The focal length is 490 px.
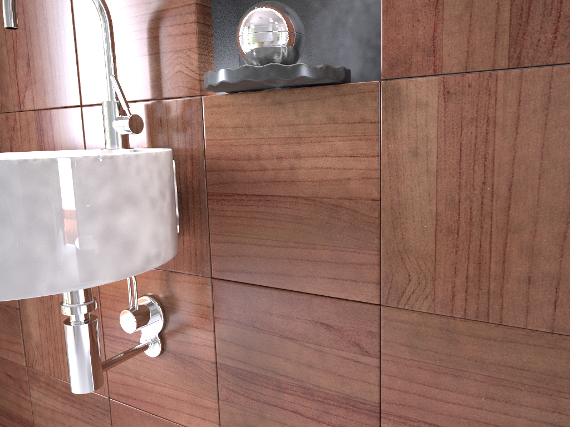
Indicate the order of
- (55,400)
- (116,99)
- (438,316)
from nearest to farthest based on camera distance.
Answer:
(438,316), (116,99), (55,400)

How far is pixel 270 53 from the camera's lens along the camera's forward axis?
69 centimetres

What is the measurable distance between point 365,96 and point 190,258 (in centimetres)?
43

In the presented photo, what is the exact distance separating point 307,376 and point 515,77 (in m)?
0.53

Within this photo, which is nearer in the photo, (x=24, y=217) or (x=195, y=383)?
(x=24, y=217)

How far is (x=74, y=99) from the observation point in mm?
1002

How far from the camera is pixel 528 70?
57 cm

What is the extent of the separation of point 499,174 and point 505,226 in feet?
0.21

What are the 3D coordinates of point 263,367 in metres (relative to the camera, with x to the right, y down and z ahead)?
(-0.04, 0.27, 0.85)

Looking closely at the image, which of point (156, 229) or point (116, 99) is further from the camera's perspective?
point (116, 99)

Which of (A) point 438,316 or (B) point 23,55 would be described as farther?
(B) point 23,55

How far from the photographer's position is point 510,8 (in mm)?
572

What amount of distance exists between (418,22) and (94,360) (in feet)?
2.39

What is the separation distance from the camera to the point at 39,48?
3.40 ft

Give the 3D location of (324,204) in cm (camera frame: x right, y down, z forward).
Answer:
(6, -1, 74)

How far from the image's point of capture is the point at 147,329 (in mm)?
975

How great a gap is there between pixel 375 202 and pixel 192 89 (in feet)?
1.22

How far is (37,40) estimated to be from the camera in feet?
3.40

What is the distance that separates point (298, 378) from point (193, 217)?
33 centimetres

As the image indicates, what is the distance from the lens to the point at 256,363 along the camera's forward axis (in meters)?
0.86

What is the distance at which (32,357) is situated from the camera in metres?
1.24

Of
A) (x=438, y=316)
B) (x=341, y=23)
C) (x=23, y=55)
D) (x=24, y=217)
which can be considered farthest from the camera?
(x=23, y=55)

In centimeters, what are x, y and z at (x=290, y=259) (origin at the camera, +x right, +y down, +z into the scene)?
(1, 7, 79)
